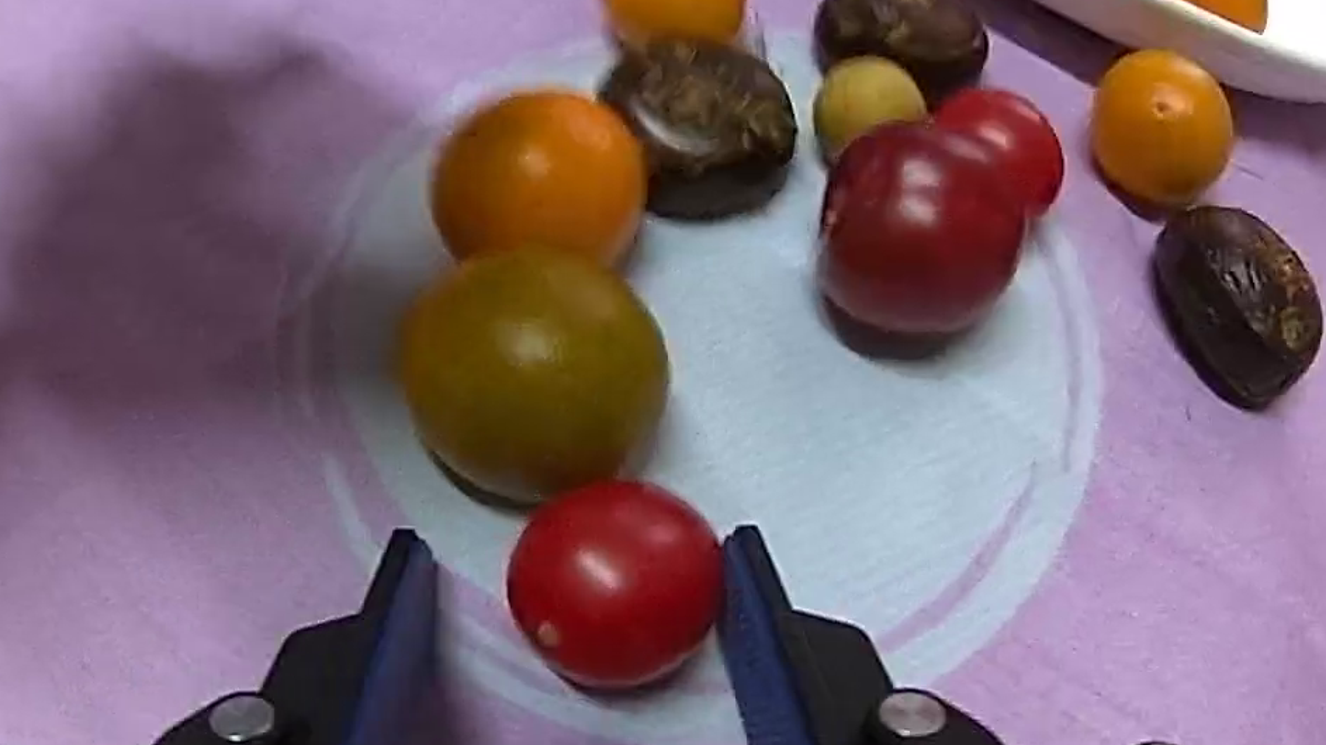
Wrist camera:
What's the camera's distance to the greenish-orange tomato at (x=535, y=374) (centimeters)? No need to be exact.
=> Relative to the camera, the greenish-orange tomato at (x=535, y=374) sits at a depth of 11 cm.
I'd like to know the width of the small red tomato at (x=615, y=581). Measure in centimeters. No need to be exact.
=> In reality, the small red tomato at (x=615, y=581) is 3 cm wide.
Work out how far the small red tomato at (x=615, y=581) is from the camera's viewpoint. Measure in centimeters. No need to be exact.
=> The camera sees the small red tomato at (x=615, y=581) at a depth of 11 cm.
